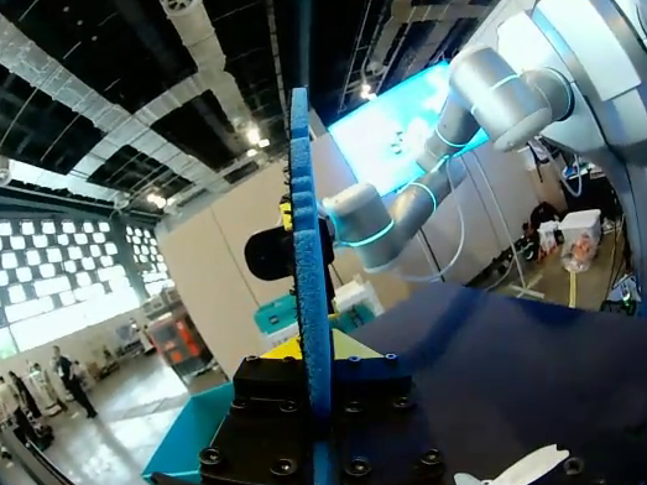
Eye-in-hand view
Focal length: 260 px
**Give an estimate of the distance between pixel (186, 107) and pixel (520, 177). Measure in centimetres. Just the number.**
590

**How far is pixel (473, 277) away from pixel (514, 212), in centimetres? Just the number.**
86

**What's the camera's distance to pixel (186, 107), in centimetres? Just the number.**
440

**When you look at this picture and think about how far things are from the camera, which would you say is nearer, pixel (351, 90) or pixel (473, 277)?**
pixel (473, 277)

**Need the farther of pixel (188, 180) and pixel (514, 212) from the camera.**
pixel (188, 180)

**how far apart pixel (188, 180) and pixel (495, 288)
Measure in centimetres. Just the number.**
757

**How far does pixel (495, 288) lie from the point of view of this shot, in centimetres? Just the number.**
193

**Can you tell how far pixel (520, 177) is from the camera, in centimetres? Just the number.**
221

